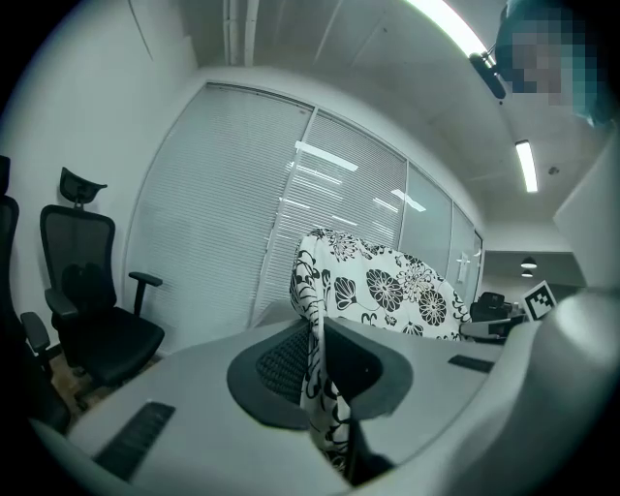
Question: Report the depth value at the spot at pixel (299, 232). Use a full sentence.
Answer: The distance from the camera to the spot at pixel (299, 232) is 35.4 cm.

